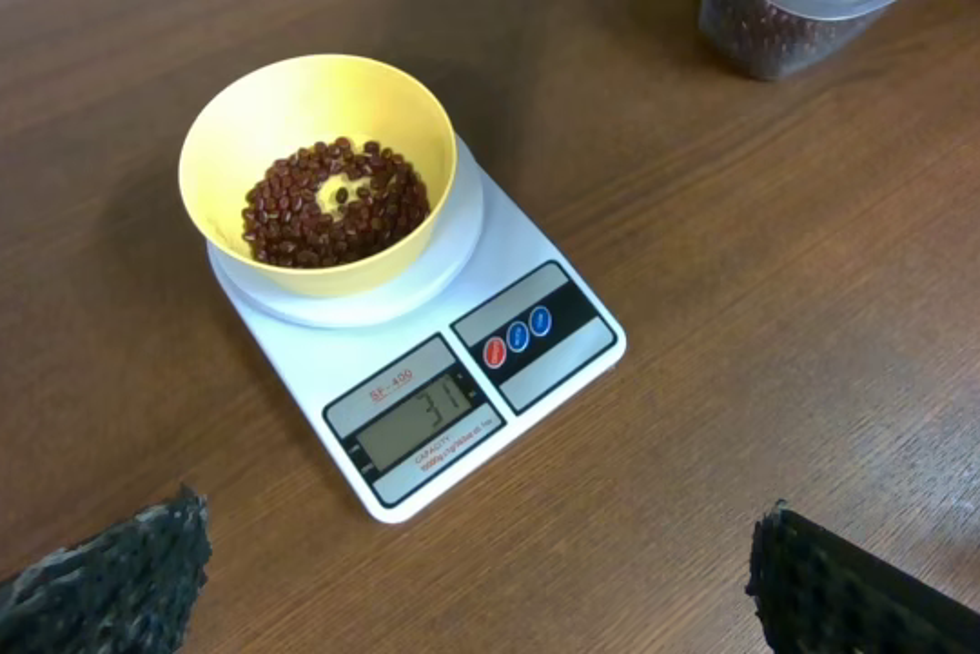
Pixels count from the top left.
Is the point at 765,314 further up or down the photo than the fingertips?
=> Up.
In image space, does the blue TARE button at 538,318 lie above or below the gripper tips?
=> Above.
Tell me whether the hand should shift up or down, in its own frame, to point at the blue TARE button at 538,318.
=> Down.
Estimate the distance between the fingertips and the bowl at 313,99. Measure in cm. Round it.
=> Roughly 26 cm.
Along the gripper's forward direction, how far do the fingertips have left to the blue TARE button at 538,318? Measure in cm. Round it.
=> Roughly 20 cm.
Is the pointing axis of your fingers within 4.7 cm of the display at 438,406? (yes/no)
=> No.
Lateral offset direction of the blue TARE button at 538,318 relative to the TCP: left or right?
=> Right.
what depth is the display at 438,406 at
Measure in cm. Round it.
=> Roughly 28 cm.
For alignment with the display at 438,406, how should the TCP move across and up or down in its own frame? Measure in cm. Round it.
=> Left by 2 cm / down by 8 cm.
